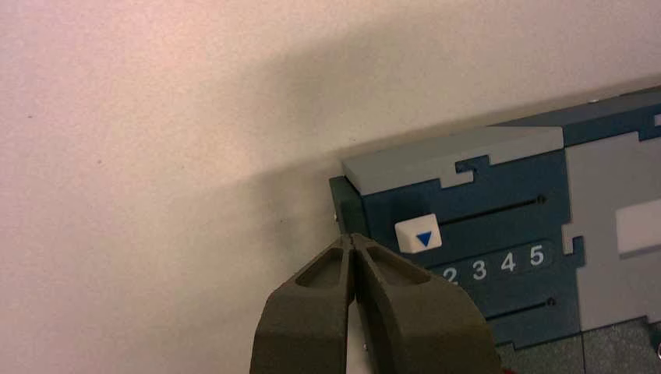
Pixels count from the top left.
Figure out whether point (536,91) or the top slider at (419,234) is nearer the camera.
The top slider at (419,234).
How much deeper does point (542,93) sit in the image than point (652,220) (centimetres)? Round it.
Approx. 7 centimeters.
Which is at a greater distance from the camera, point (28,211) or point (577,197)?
Point (28,211).
